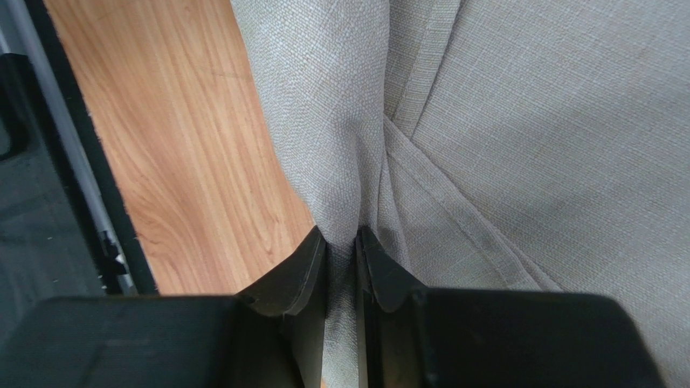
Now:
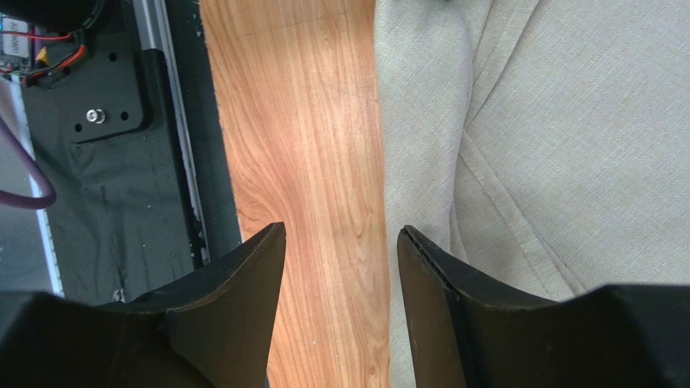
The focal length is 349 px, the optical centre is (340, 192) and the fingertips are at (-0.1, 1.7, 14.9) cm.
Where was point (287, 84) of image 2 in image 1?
[155, 75]
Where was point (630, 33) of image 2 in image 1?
out of view
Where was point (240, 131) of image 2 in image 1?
[119, 141]
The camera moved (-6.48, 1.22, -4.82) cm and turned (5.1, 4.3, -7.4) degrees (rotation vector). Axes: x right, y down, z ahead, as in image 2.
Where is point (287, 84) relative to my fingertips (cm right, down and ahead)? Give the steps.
Same point in image 1: (155, 75)
Lens distortion: small
Corrected for the turn = (155, 75) rotated by (-5.1, -4.3, 7.4) degrees = (141, 80)
Parallax in x = 141 - 287 = -146 px
Pixels from centre = 141 - 340 = -199 px
Depth = (focal length × move right - pixels from centre × move ahead) / parallax = (349 × (-6.48) - (-199) × (-4.82)) / (-146) = (-2261.52 - 959.18) / (-146) = -3220.7 / (-146) = 22.1 cm
Right of the camera = (x - centre x) × depth / focal length = (287 - 340) × 22.1 / 349 = -3.4 cm
Down from the camera = (y - centre y) × depth / focal length = (84 - 192) × 22.1 / 349 = -6.8 cm
From the fingertips = (right, down, depth) - fingertips = (-3.4, -6.8, 22.1) - (-0.1, 1.7, 14.9) = (-3.3, -8.5, 7.2) cm
Between the fingers? no
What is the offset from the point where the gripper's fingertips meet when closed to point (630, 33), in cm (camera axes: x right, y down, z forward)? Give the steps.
Same point in image 1: out of view, so can't triangulate
Depth ≈ 17.5 cm
Right of the camera ≈ 14.7 cm
Down from the camera ≈ -8.1 cm
From the fingertips = (right, down, depth) - fingertips = (14.7, -8.1, 17.5) - (-0.1, 1.7, 14.9) = (14.8, -9.8, 2.6) cm
Between the fingers? no
